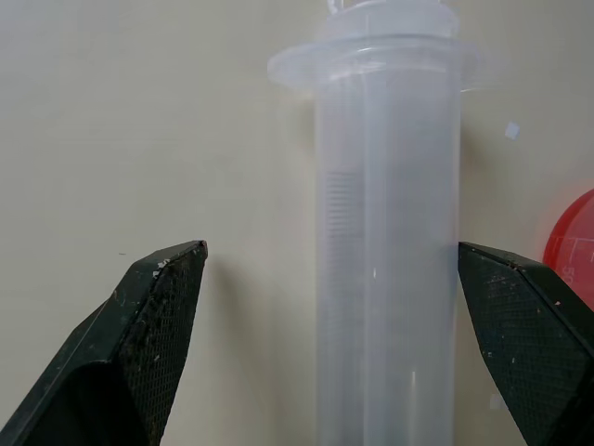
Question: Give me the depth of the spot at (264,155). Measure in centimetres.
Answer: 11.0 centimetres

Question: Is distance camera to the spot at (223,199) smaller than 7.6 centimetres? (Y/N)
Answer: N

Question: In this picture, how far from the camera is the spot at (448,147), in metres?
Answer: 0.094 metres

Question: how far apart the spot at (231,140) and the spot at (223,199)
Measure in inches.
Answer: 0.7 inches

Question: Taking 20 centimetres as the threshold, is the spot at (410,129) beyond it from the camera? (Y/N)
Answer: N

